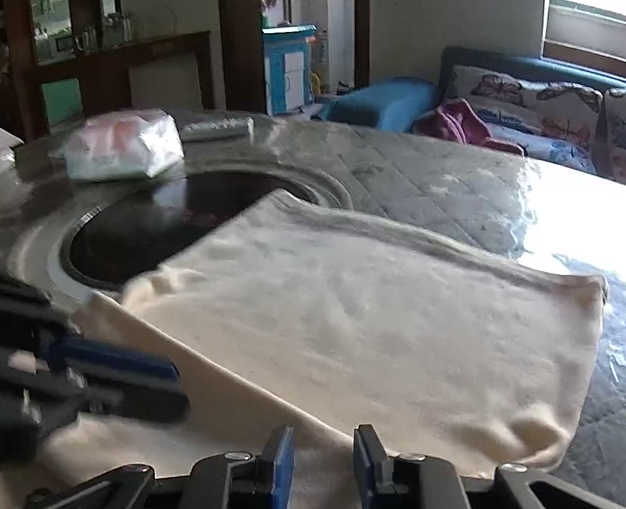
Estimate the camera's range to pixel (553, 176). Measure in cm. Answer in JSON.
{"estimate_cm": 50.6}
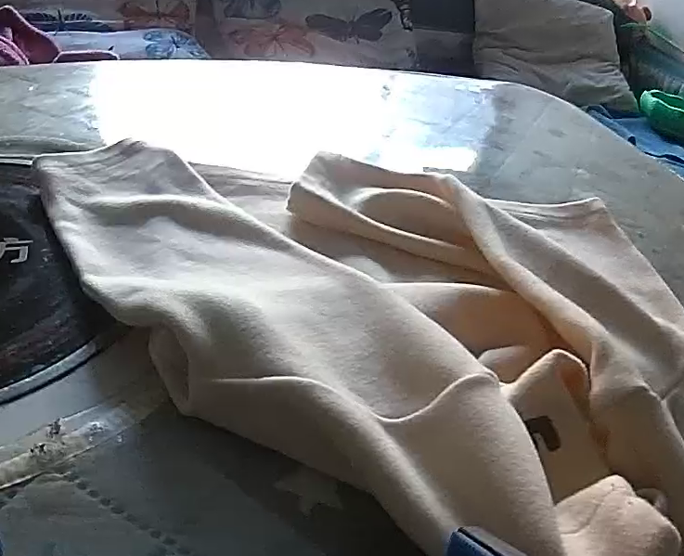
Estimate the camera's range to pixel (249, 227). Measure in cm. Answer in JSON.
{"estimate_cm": 33.9}
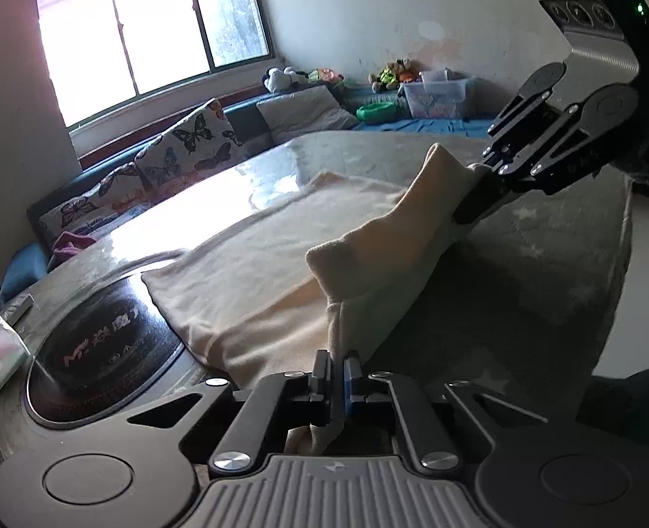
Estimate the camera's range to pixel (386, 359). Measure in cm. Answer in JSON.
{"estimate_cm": 20.7}
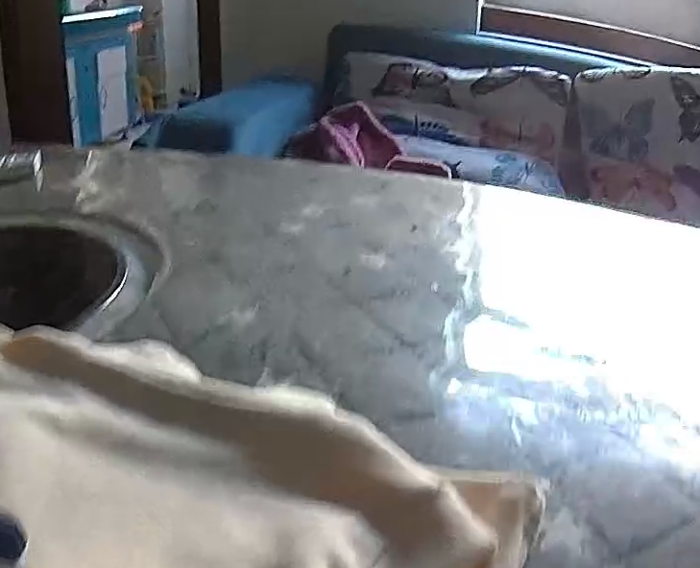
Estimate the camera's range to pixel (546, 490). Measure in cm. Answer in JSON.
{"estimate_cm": 27.1}
